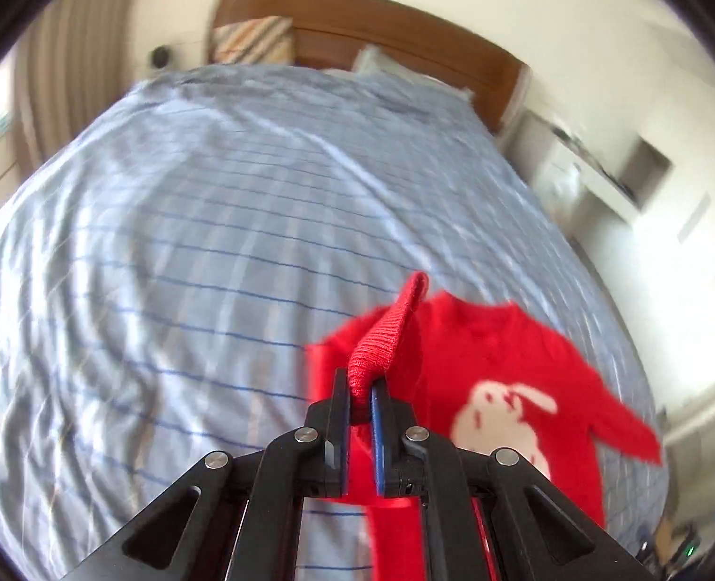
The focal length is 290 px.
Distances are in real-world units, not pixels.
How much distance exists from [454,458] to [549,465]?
1.127 ft

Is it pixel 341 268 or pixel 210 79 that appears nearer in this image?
pixel 341 268

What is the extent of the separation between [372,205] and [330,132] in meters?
0.348

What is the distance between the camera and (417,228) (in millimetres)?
489

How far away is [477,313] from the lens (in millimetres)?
398

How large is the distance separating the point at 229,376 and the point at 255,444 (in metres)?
0.069

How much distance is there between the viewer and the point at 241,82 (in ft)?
2.546

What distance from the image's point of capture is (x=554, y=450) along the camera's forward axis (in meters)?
0.273

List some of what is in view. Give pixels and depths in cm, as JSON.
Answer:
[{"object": "red sweater", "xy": [493, 366], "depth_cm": 34.3}]

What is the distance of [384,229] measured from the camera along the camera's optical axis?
46.5cm

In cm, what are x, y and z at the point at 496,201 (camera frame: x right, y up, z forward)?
(38.8, 25.1, 72.4)

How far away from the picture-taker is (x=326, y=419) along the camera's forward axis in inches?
3.03

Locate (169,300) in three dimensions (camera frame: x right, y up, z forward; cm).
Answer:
(-20.7, -0.9, 27.2)

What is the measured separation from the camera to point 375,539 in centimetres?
17.9

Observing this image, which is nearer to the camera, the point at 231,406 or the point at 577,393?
the point at 231,406

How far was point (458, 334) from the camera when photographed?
0.361 metres

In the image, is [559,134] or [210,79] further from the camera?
[559,134]

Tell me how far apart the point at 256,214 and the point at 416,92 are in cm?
115.7
